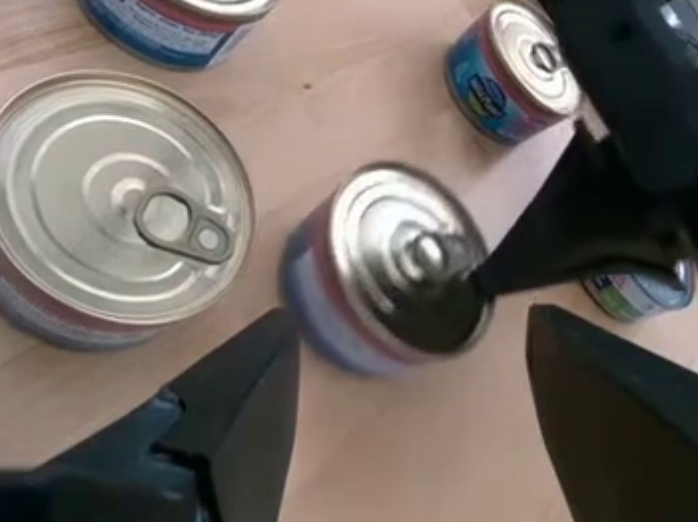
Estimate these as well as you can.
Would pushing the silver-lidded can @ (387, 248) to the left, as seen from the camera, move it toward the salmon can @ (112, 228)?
yes
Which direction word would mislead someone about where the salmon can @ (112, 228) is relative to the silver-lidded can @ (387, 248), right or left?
right
